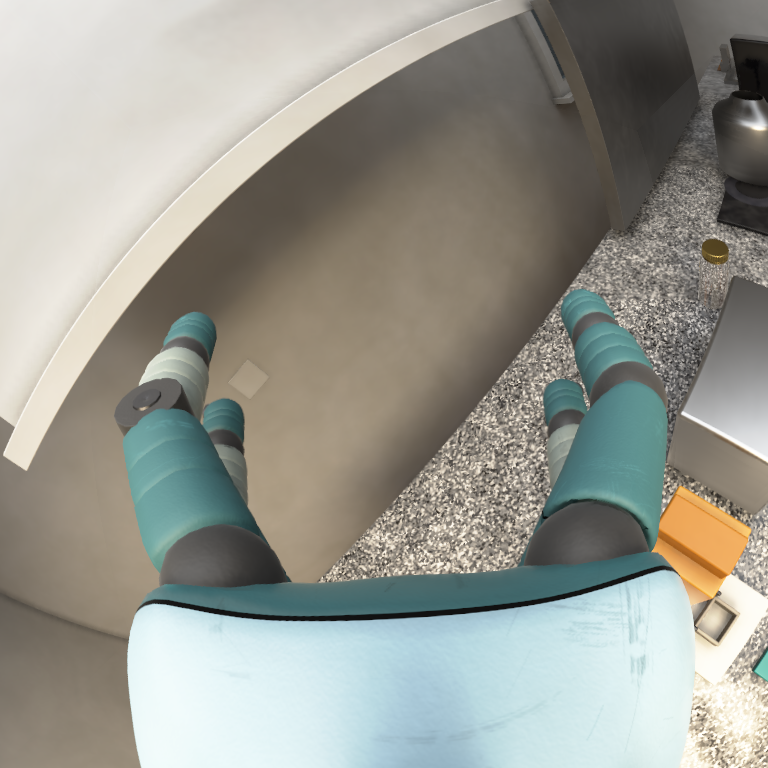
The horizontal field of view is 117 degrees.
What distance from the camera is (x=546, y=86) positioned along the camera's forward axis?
1.280m

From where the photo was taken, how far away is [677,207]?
2.258 feet

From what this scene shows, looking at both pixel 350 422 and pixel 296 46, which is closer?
pixel 296 46

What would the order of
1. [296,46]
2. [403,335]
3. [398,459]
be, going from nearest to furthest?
[296,46], [403,335], [398,459]

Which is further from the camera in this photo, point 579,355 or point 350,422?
point 350,422

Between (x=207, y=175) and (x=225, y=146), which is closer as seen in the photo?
(x=207, y=175)

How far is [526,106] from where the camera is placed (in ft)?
4.179

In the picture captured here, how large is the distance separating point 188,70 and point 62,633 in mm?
1943

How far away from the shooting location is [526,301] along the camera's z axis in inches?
68.67

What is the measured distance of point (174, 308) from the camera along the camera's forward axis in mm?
930

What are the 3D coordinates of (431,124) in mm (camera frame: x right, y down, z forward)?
(169, -924, 1106)

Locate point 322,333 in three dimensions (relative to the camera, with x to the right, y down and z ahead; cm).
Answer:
(-20.4, -16.8, 122.5)

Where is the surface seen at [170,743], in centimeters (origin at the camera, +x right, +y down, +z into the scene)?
(-2.2, 3.7, 2.1)

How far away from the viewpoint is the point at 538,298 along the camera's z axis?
179.1 cm

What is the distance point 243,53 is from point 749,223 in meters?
1.058

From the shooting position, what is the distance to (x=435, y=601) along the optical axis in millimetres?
33

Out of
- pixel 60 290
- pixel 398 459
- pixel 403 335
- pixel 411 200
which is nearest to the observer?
pixel 60 290

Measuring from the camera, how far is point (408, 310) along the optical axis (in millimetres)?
1379

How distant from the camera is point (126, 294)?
326 millimetres

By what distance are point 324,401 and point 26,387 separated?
1.036 meters

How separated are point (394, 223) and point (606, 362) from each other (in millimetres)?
1249

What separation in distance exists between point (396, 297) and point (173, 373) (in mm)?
1288

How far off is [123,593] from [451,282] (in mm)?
1893
